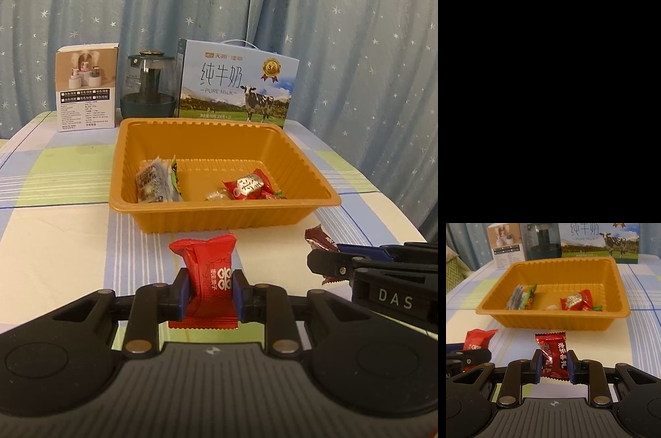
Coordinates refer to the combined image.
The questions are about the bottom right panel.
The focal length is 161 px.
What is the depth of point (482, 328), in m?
0.341
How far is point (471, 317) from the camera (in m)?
0.380
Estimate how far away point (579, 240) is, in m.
0.501
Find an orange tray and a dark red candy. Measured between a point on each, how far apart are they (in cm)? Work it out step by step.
Orange tray: pixel (555, 321), depth: about 27.9 cm
Dark red candy: pixel (553, 351), depth: about 14.7 cm
Difference in the image plane: about 2.3 cm
Depth difference = 27.9 - 14.7 = 13.2 cm
Straight-line distance = sqrt(difference in the image plane^2 + depth difference^2) = sqrt(2.3^2 + 13.2^2) = 13.4 cm
